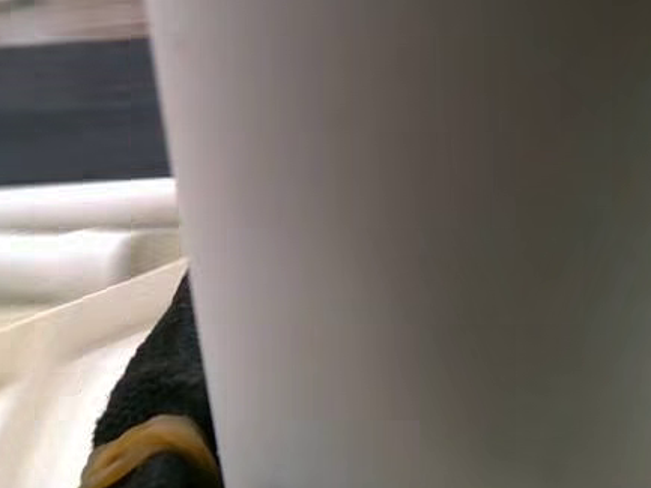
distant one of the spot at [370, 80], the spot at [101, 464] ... the spot at [101, 464]
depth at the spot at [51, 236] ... 13.4 in
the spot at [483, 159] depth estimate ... 1.7 in
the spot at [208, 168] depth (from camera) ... 2.1 in
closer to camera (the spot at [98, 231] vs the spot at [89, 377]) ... the spot at [89, 377]
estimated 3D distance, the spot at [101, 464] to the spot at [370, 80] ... 2.0 in
